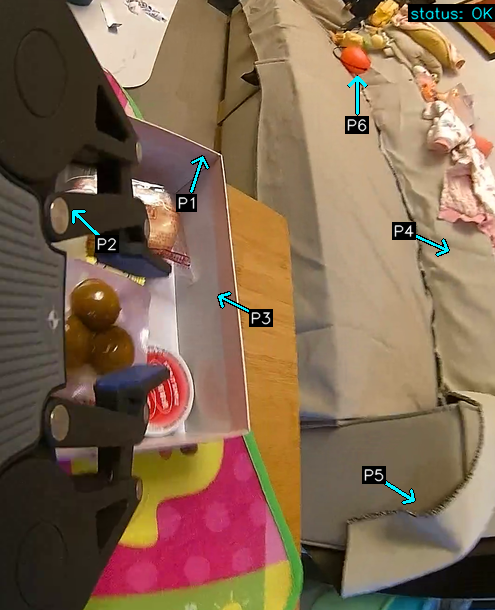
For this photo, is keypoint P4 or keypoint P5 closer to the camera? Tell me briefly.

That's keypoint P5.

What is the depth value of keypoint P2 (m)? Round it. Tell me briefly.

Roughly 0.06 metres.

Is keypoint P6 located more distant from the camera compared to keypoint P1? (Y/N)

Y

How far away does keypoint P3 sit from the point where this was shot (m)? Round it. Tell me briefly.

The depth is 0.22 metres.

